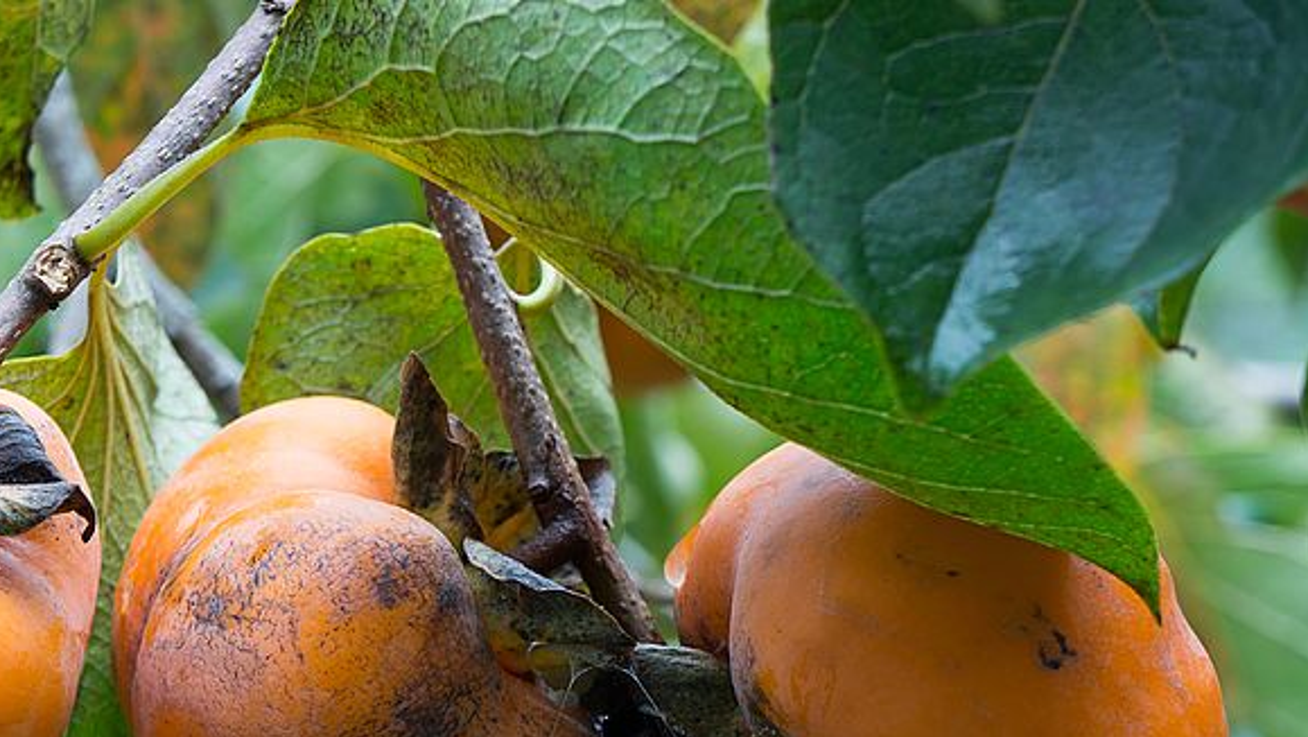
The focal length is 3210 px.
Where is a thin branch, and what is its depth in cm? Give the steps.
Pixel: (534, 419)
Edges: (425, 184), (642, 640)
Span in pixels = sqrt((642 - 425)^2 + (640 - 184)^2) = 505 px
True span: about 6.0 cm
Distance from the camera = focal length * true span / span in pixels = 3210 * 6.0 / 505 = 38.1 cm
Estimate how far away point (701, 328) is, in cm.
34.0
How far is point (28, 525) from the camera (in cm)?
34.4
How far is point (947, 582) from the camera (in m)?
0.345
